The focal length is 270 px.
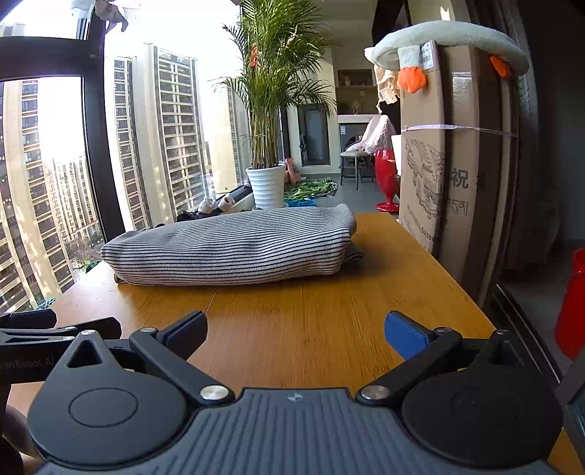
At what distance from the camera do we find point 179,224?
34.6 centimetres

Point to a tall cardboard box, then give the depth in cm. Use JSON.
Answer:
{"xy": [453, 157], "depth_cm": 50.3}

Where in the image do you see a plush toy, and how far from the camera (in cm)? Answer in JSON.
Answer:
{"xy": [449, 40], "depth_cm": 37.7}

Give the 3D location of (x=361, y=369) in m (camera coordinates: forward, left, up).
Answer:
(0.178, -0.048, -0.087)

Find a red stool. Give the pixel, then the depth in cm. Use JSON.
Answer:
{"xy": [387, 178], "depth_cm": 202.1}

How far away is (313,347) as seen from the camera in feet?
0.676

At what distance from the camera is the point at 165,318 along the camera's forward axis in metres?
0.251

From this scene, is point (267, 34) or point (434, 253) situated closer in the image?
point (434, 253)

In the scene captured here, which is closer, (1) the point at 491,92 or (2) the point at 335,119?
(1) the point at 491,92

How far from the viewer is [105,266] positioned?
1.268 ft

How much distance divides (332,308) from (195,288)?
16.2 centimetres

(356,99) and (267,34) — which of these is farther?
(356,99)

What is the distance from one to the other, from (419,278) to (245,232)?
0.661 feet

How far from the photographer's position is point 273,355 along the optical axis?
0.200 m

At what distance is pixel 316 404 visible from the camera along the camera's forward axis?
52 millimetres

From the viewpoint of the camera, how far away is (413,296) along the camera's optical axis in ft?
0.825

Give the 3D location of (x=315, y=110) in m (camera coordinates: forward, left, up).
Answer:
(3.669, -0.312, 2.024)

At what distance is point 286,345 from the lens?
0.211 metres

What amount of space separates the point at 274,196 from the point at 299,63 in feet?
3.619

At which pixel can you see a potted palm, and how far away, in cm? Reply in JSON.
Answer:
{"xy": [266, 183], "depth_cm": 207.8}

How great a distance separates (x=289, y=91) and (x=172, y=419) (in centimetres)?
246.3
